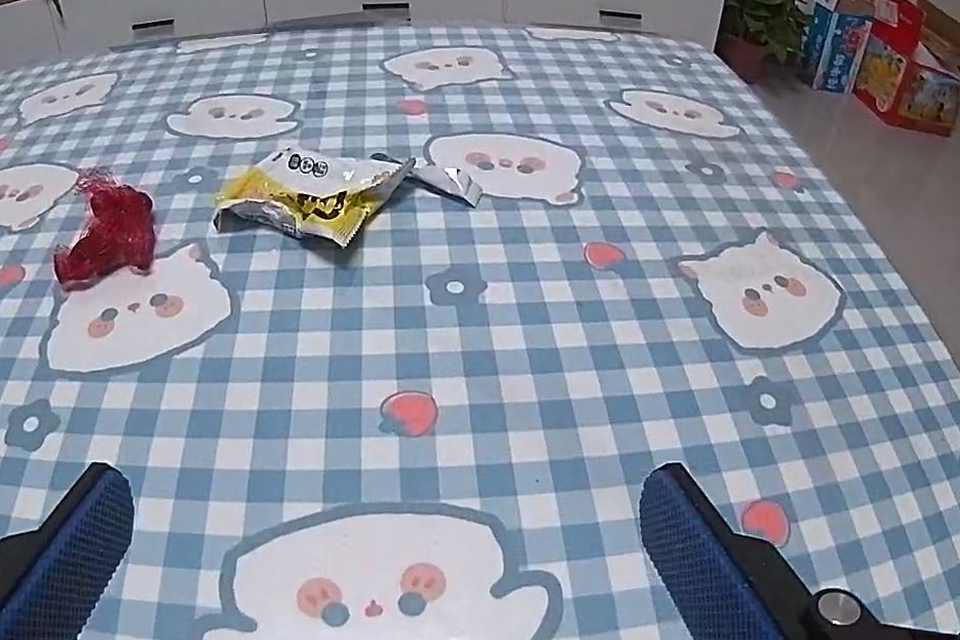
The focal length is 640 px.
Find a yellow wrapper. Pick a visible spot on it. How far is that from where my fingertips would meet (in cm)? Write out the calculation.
Where the fingertips would meet: at (398, 472), depth: about 12.9 cm
Yellow wrapper: at (316, 199), depth: about 33.1 cm
Forward = object depth - fingertip depth = 33.1 - 12.9 = 20.2 cm
Right of the fingertips: about -4.2 cm
Down from the fingertips: about -8.8 cm
Distance = sqrt(forward^2 + right^2 + down^2) = sqrt(20.2^2 + (-4.2)^2 + (-8.8)^2) = 22.4 cm
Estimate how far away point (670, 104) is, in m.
0.459
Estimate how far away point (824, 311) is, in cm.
29.4
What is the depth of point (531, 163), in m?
0.393
